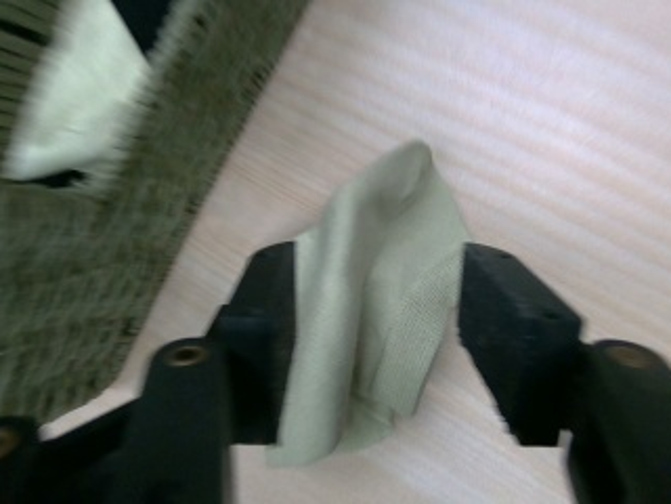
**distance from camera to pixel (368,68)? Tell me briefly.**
Close to 6.9 inches.

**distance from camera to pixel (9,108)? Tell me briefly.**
Close to 3.4 inches.

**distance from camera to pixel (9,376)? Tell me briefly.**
Close to 5.1 inches.

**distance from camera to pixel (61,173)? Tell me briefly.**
Close to 7.0 inches.

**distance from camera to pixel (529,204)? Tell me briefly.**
Close to 6.7 inches.

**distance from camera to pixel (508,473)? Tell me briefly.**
Close to 6.9 inches.

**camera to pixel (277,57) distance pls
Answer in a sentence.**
It's 7.0 inches away.

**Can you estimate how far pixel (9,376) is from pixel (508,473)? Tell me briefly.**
Close to 6.9 inches.

